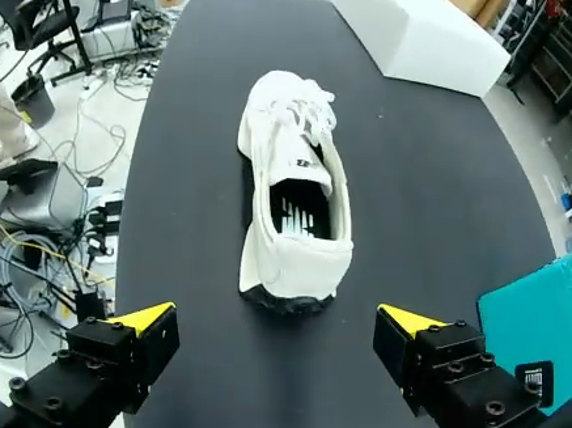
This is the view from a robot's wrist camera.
Input: Treating the picture as a map oriented with south at the top, which is further south: the shoebox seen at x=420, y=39 or the sneaker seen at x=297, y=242?
Output: The shoebox.
Input: If a tool must reach the sneaker from the side facing the shoebox, is that right or left, from the camera's view?
Output: Right.
Input: Which of the sneaker or the shoebox would a ball rolled straight from the camera at constant speed take longer to hit, if aimed at each in turn?
Output: The shoebox.
Input: For a person standing opposite the camera and facing it, which side of the sneaker is the shoebox on from their point of view, left or right?
Output: Left.
Input: Does the sneaker fall short of being as far from the camera as the dark insole?
Output: Yes.
